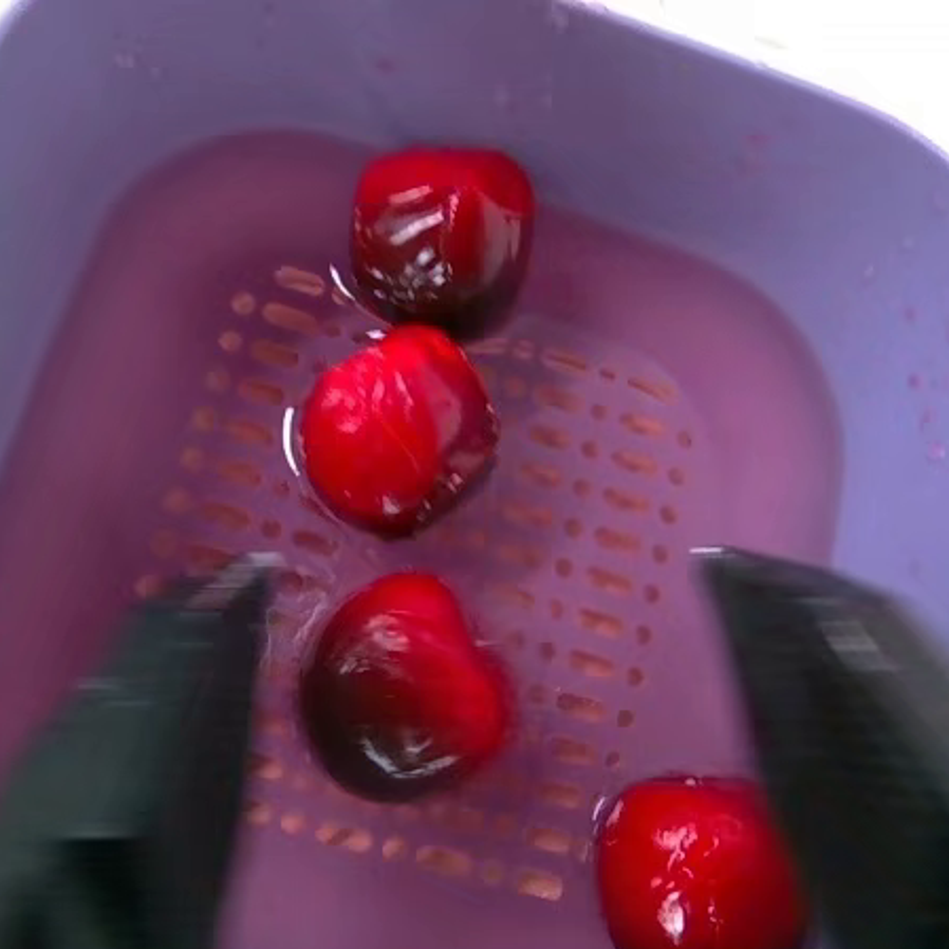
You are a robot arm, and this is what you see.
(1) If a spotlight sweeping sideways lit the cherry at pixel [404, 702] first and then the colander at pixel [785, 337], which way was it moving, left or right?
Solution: Right.
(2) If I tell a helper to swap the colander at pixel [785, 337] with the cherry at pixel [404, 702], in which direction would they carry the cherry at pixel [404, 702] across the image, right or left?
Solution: Right.
